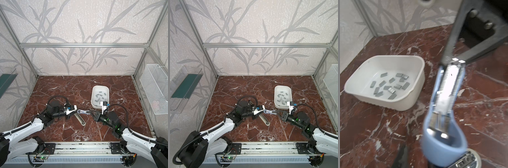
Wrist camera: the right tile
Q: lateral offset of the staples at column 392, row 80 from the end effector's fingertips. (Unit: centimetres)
Left 8.5 cm.
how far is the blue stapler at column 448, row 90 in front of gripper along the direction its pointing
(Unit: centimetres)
About 3.7 cm.
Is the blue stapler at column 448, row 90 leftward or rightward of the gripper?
Right.
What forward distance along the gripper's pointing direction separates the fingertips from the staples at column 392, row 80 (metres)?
About 0.305 m.
